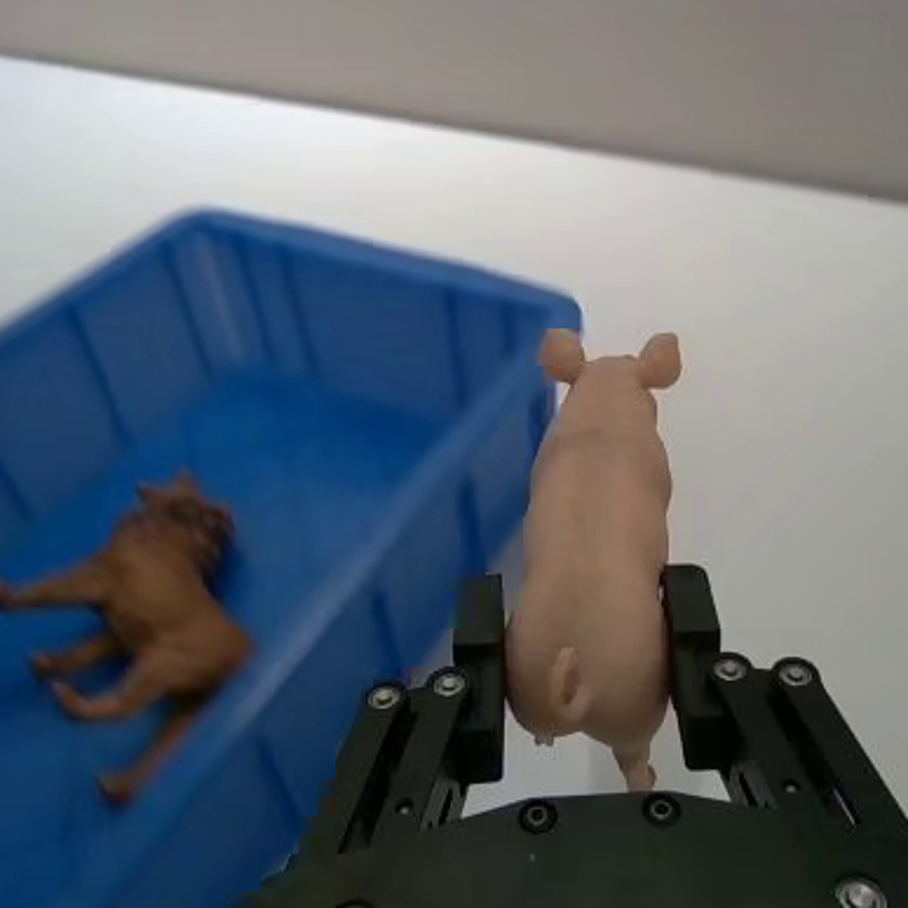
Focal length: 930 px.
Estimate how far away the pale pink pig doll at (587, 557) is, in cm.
17.3
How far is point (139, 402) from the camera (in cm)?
36.3
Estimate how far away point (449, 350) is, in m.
0.348
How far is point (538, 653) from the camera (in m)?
0.156
